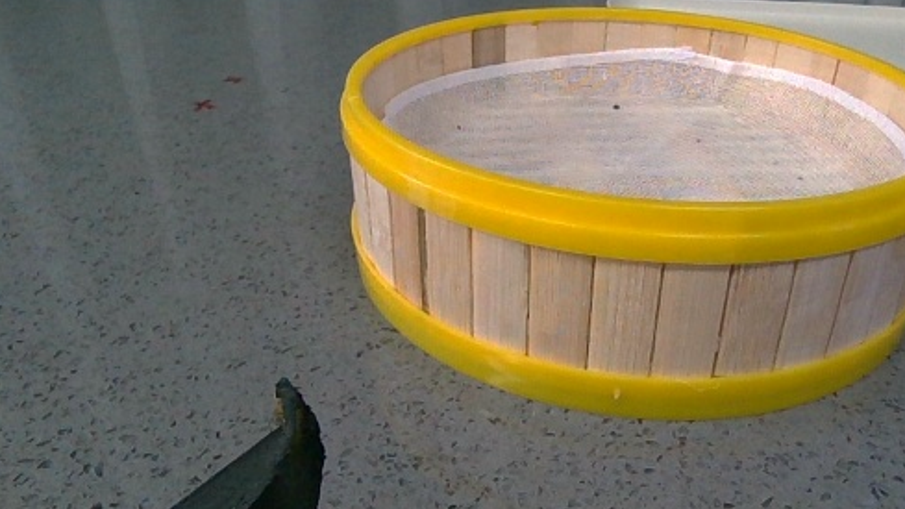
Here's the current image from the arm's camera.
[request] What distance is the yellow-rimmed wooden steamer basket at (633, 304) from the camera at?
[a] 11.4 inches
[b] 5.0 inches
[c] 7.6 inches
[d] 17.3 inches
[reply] [c]
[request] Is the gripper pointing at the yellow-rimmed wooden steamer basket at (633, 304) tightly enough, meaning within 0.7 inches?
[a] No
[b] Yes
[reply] [a]
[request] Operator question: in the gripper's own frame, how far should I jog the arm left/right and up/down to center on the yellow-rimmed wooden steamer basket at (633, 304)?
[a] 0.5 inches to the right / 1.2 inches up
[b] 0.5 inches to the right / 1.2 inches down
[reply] [b]
